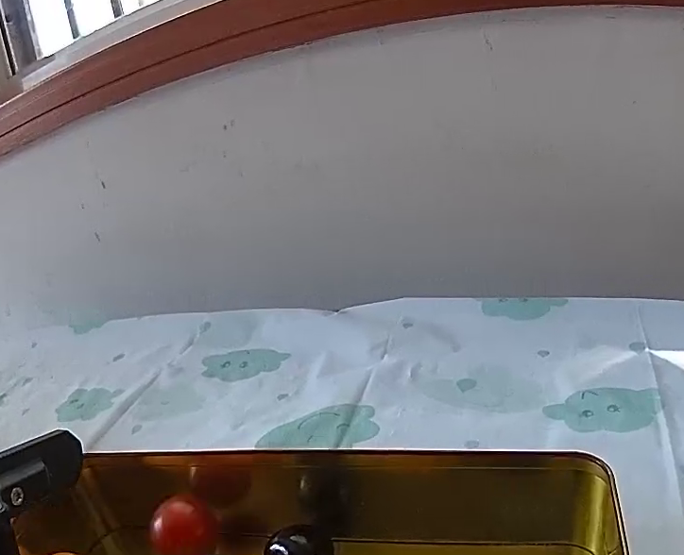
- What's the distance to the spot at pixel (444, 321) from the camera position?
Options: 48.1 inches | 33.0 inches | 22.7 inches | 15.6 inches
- 15.6 inches
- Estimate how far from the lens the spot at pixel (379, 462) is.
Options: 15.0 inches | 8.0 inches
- 8.0 inches
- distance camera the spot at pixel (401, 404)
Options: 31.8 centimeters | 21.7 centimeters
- 31.8 centimeters
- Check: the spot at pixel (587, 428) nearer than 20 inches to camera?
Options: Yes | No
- Yes
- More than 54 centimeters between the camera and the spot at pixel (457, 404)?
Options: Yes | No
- No
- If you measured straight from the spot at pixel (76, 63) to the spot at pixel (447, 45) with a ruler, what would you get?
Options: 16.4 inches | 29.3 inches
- 16.4 inches
